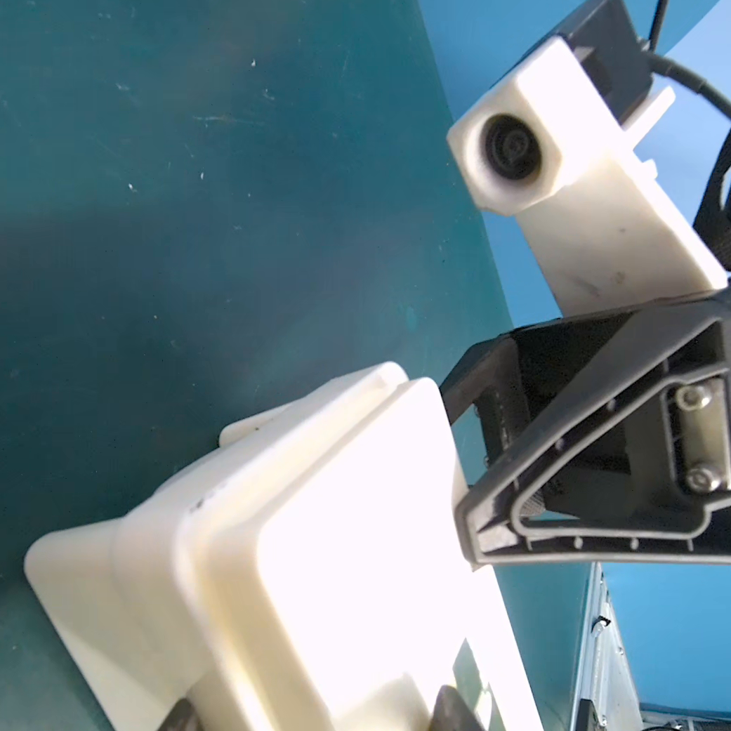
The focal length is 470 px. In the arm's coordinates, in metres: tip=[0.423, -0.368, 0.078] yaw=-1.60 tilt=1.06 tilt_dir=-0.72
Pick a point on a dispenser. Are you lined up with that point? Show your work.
Dispenser: at (339, 560)
Where the gripper would land if lowered vertically: (314, 696)
Error right in the picture ≈ -0.009 m (measured parallel to the ground, though from here the point appears right of the landing spot)
Error up in the picture ≈ 0.024 m
Picture right, in the arm's axes = (cos(yaw), sin(yaw)) = (cos(-1.60), sin(-1.60)) = (-0.029, -1.000)
Picture up, in the arm's axes = (-sin(yaw), cos(yaw)) = (1.000, -0.029)
Move = error right × picture right + error up × picture up = -0.009 × (-0.029, -1.000) + 0.024 × (1.000, -0.029) = (0.024, 0.008) m
Goal = tip + move = (0.423, -0.368) + (0.024, 0.008) = (0.447, -0.360) m
Length of the move = √(0.024² + 0.008²) = 0.025 m
Lined up (within 0.02 m)? 0.025 ≥ 0.02, so no
